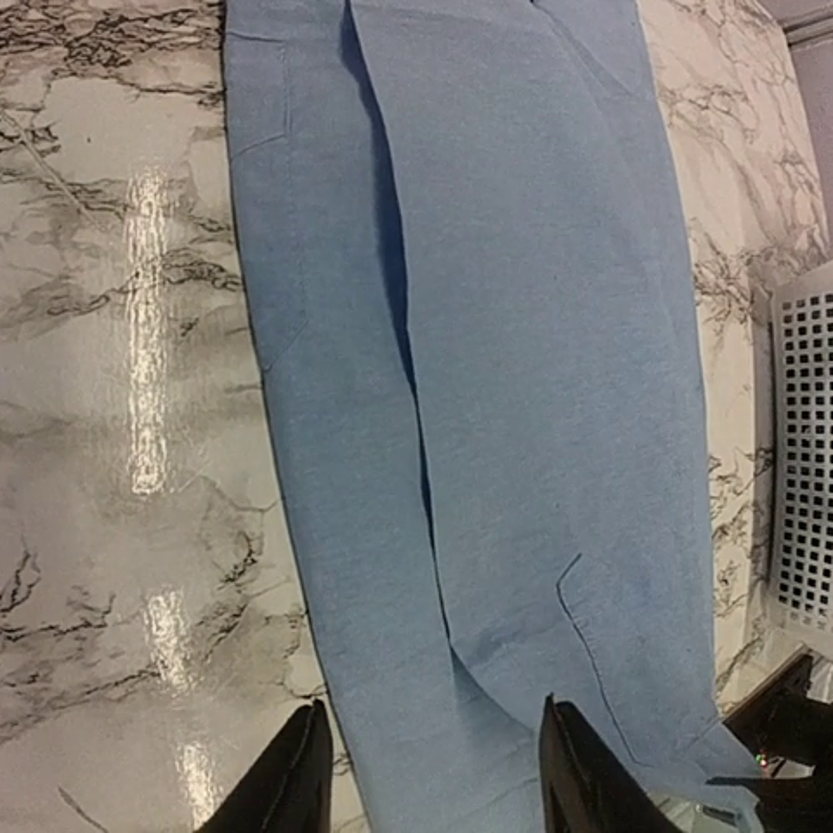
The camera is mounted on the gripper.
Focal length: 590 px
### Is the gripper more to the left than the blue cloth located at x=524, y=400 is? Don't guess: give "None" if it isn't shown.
yes

